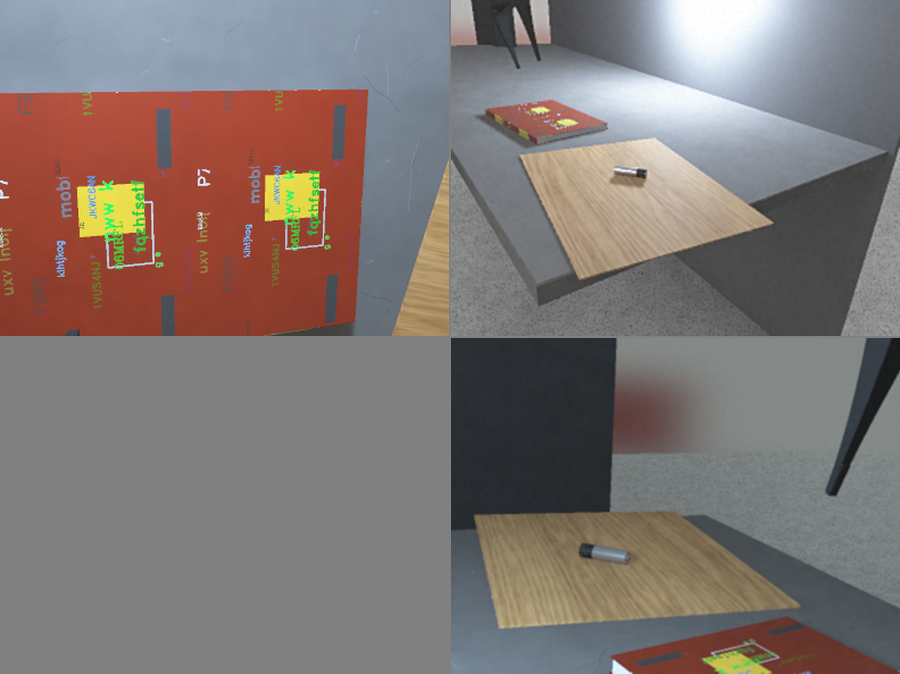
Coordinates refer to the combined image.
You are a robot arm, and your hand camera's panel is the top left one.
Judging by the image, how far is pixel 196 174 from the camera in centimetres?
29.1

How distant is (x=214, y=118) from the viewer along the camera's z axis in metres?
0.29

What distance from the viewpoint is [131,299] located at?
29.1 cm

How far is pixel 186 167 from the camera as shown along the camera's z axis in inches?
11.37

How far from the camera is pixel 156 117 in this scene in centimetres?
27.9

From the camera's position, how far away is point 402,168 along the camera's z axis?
1.154 ft

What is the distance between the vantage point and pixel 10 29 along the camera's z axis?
0.852ft

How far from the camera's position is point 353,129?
320 millimetres

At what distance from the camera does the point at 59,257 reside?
27.3 centimetres
